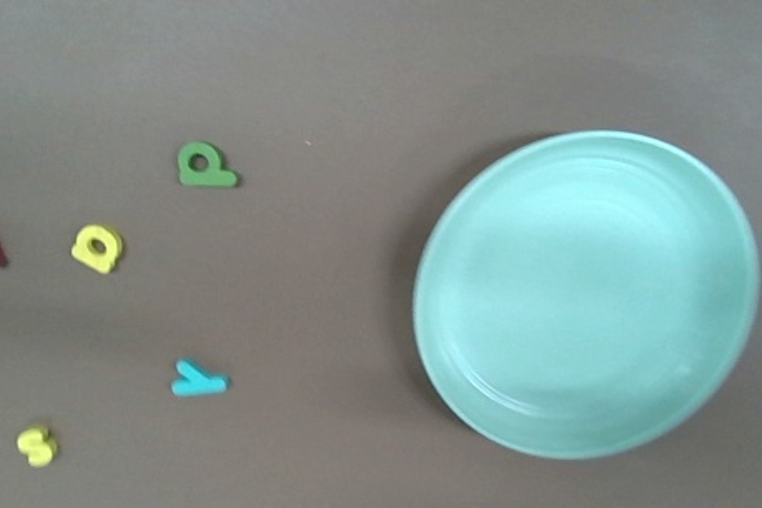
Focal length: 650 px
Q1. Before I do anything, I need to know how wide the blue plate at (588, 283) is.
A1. 19.8 cm

